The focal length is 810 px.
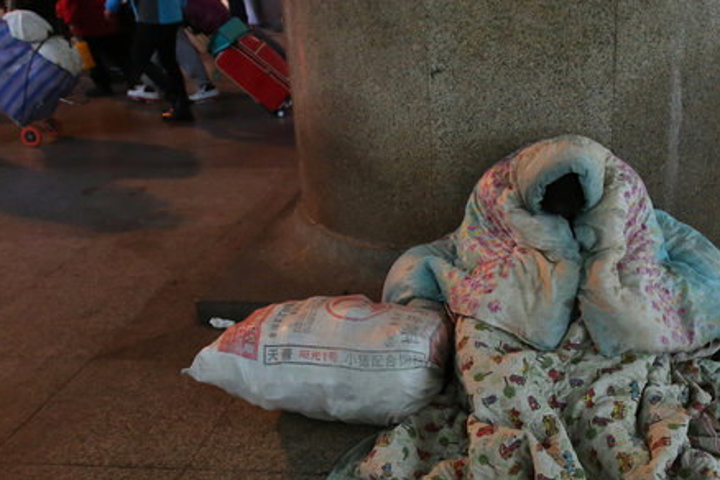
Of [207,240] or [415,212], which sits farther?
[207,240]

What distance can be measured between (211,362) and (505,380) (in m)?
1.01

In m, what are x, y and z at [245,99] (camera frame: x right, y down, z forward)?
(-1.14, -1.47, 8.63)

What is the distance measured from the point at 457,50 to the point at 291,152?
351 cm

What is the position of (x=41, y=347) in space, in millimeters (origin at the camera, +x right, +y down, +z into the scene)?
(-1327, 451, 3812)

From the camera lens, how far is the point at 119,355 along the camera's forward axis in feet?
12.0

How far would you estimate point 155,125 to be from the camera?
7684 mm

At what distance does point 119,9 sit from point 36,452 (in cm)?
624

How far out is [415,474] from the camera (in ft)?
8.63

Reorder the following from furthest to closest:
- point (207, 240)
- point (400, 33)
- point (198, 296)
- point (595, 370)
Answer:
point (207, 240) → point (198, 296) → point (400, 33) → point (595, 370)

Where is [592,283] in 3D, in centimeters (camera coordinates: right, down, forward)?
(81, 15, 272)

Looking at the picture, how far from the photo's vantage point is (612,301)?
269cm

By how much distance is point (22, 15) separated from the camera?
21.9 feet

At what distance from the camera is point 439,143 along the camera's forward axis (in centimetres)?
343

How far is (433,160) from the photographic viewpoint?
3.47 metres

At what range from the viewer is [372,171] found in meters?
3.64

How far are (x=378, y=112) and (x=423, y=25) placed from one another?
45 centimetres

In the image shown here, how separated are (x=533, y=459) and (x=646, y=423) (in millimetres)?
436

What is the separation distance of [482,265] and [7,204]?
12.8 ft

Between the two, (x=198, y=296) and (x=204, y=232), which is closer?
(x=198, y=296)

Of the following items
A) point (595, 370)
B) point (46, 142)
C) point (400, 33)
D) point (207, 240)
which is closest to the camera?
point (595, 370)

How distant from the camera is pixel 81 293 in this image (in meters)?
4.32
